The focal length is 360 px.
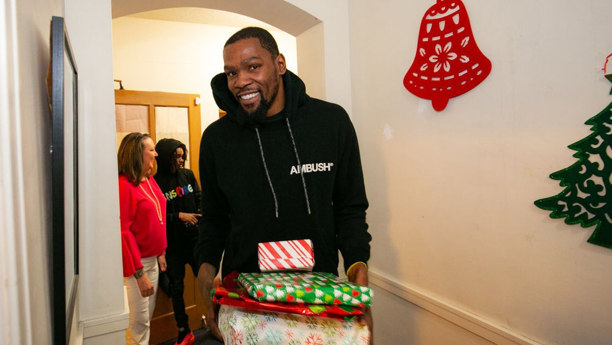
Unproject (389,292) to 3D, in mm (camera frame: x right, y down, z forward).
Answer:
(479, 686, 2066)

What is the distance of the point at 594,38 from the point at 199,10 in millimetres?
3301

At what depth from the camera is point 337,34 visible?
228 centimetres

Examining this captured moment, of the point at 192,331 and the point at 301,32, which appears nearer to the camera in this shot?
the point at 301,32

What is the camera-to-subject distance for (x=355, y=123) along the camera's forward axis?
2.28m

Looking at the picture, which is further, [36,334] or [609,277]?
[609,277]

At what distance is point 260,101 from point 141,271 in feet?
5.95

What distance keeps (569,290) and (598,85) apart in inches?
25.8

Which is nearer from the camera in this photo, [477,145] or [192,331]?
[477,145]

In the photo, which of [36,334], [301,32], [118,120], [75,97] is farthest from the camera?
[118,120]

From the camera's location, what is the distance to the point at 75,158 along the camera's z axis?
132 cm

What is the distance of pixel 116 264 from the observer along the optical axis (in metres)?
1.60

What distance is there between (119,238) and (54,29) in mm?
1089

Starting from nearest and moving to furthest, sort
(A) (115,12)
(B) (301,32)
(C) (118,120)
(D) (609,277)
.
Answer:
(D) (609,277) < (A) (115,12) < (B) (301,32) < (C) (118,120)

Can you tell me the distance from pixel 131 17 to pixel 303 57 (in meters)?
2.22

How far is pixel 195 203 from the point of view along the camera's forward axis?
10.7 ft

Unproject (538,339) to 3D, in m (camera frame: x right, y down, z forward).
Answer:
(0.83, 0.60, 1.29)

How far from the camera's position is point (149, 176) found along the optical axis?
280 cm

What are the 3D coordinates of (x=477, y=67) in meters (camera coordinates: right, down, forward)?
(0.69, -0.43, 1.46)

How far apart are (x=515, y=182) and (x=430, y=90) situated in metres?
0.58

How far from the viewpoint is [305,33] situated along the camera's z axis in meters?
2.43

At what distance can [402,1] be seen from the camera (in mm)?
1840

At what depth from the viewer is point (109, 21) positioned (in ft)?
5.32
